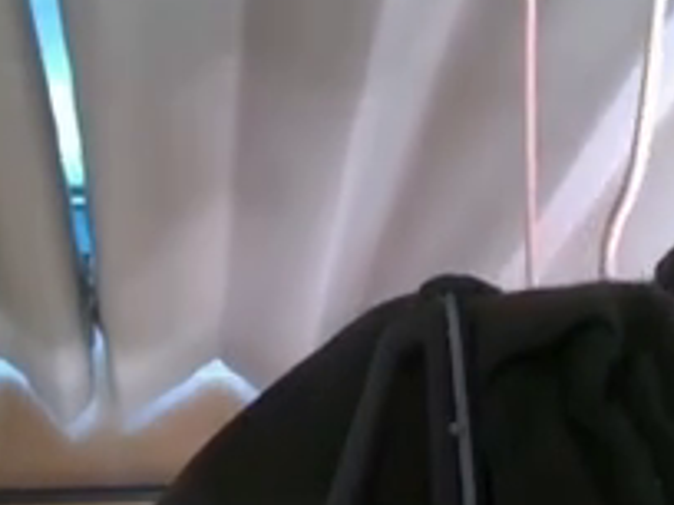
<question>From this vantage point, how far off is the surface at (265, 351) (meters)? Reply in plain English.</question>
<answer>I'd estimate 1.258 metres.</answer>
<question>Estimate how far from the lens the surface at (421, 193) is. (in meters) Reply in plain English.</question>
<answer>1.050 metres from the camera.</answer>
<question>Determine whether the surface at (507, 47) or the surface at (246, 371) is closer to the camera. Reply in plain English.</question>
<answer>Closer: the surface at (507, 47)</answer>
